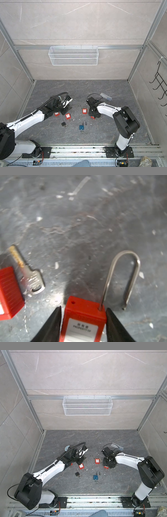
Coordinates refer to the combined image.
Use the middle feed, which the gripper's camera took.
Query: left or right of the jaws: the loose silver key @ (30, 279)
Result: left
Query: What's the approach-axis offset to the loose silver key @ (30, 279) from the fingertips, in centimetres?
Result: 1.9 centimetres
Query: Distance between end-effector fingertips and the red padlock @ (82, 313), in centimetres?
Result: 1.6 centimetres
